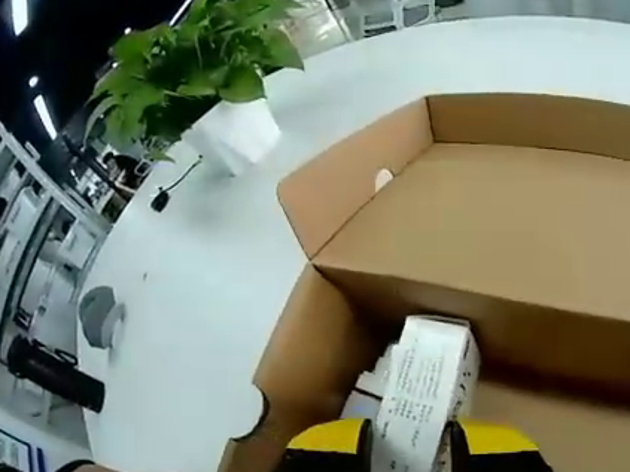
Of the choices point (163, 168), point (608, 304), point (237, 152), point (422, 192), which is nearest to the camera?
point (608, 304)

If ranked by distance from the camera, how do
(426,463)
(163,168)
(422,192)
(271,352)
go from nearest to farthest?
(426,463), (271,352), (422,192), (163,168)

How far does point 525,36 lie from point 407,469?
63.1cm

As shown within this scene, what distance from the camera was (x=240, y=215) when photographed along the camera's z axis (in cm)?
44.3

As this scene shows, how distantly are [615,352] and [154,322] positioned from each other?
522mm

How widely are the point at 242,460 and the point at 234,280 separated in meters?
0.251

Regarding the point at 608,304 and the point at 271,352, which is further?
the point at 271,352

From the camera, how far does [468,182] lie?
0.517ft

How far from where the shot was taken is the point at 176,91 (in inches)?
15.38

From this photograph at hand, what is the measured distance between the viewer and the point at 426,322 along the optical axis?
11.6cm

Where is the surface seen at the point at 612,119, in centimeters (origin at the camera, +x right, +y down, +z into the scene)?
(17.7, -8.6, 12.1)

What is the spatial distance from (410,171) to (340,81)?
0.494m

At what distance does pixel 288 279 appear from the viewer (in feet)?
0.986

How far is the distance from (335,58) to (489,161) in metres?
0.739

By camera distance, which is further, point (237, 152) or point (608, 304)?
point (237, 152)

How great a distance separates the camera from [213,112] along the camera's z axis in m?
0.451

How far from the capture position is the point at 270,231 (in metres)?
0.370

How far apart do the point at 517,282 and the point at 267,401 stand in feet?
0.381

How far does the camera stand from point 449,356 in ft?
0.334

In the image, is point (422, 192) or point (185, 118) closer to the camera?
point (422, 192)

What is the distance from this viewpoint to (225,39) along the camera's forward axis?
0.367 m

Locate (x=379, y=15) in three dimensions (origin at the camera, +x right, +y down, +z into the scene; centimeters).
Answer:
(31.9, -155.9, 177.8)

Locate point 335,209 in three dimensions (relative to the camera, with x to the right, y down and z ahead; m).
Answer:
(0.010, -0.014, 0.160)
